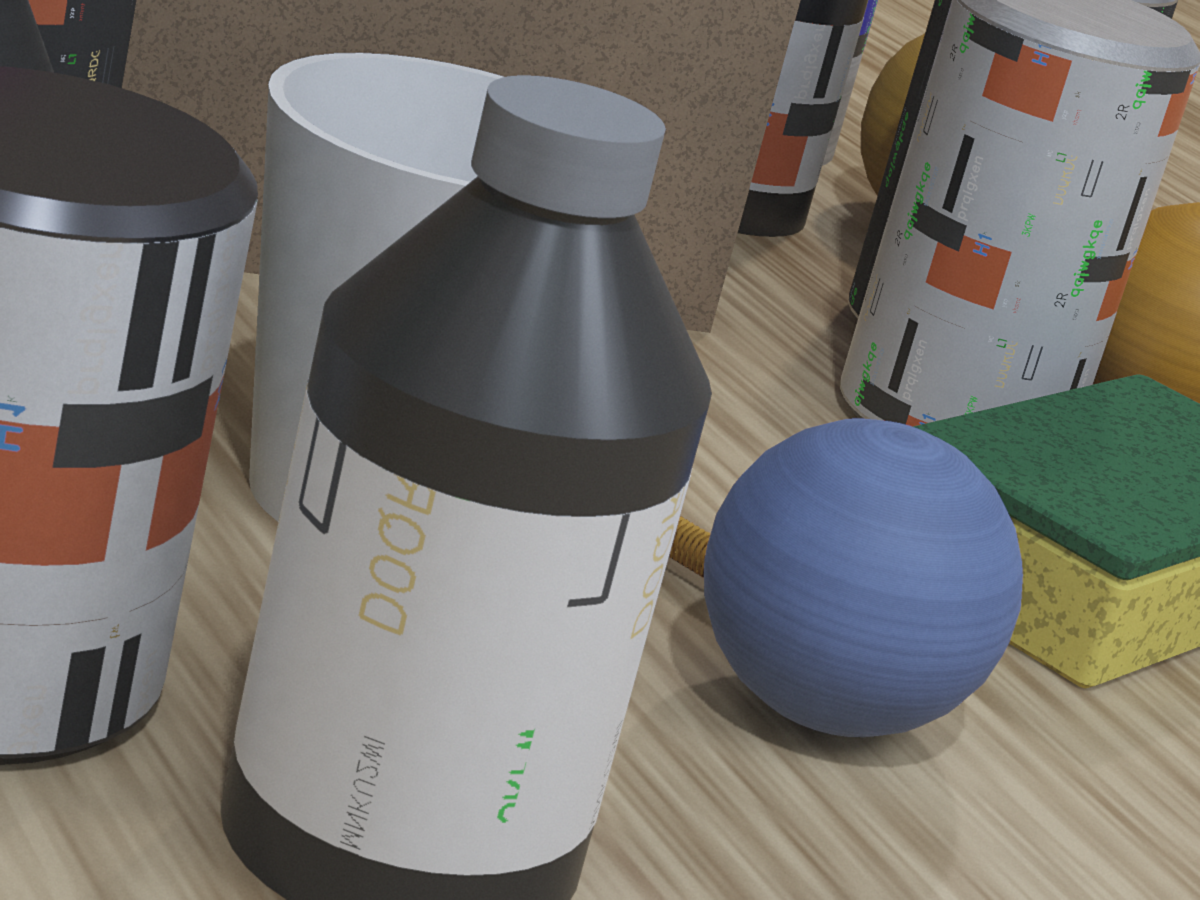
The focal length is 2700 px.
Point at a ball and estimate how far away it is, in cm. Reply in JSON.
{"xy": [863, 578], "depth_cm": 53.5}
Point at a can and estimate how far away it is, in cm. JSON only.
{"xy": [1018, 205], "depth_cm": 69.0}
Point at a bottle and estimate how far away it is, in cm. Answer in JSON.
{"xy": [473, 528], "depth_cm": 43.7}
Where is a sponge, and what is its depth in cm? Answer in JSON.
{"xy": [1097, 520], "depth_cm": 62.1}
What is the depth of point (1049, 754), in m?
0.588
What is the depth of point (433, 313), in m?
0.436
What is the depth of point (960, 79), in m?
0.692
